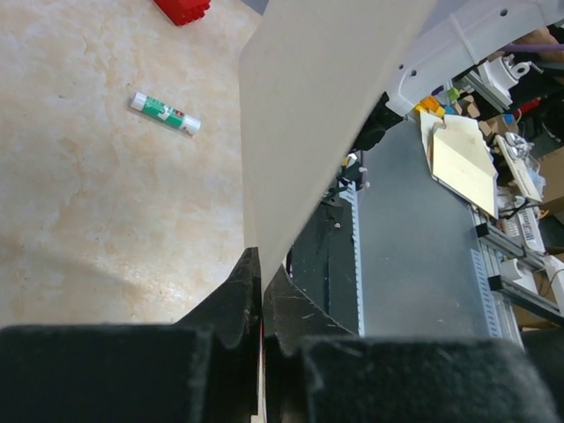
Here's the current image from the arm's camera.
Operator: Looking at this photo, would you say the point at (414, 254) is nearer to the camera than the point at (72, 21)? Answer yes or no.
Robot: no
